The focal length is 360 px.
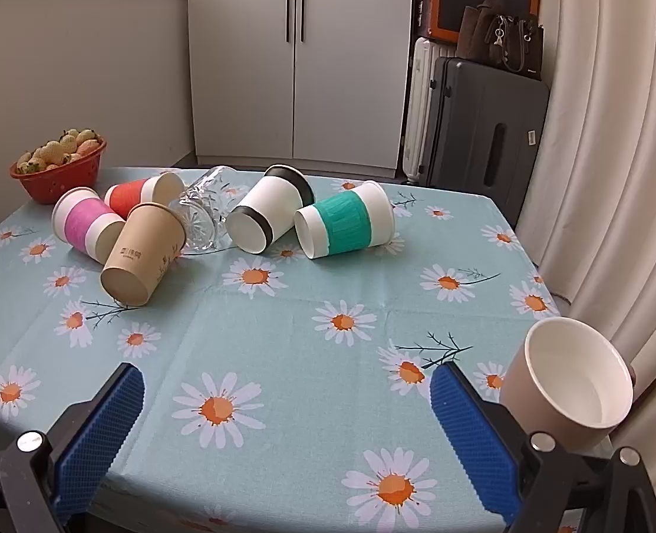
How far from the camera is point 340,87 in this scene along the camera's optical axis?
1.491m

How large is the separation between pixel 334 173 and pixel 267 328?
59.52 inches

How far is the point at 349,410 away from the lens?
9.72 inches

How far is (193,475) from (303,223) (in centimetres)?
26.3

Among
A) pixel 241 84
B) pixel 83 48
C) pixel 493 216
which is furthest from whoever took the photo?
pixel 241 84

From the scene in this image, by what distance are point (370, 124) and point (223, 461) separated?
160.6cm

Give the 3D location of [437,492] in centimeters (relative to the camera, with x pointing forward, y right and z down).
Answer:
(19.5, 7.5, 14.4)

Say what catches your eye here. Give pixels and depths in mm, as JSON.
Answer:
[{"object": "pink-banded cup", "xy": [86, 225], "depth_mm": 326}, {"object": "daisy tablecloth", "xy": [289, 348], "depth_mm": 290}, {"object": "beige cup", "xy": [569, 387], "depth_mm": 224}, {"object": "kraft paper cup", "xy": [141, 254], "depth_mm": 294}]

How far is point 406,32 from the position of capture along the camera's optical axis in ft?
4.312

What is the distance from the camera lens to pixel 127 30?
95.3cm

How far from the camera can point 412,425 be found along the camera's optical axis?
0.238 meters

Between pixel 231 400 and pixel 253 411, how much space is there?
1.9 cm

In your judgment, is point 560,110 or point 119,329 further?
point 560,110

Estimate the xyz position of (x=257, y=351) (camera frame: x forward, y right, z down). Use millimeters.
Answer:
(284, -56, 69)

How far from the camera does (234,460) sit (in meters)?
0.204

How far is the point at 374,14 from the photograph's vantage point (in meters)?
1.279

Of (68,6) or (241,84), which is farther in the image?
(241,84)

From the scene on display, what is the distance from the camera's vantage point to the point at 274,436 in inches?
8.80
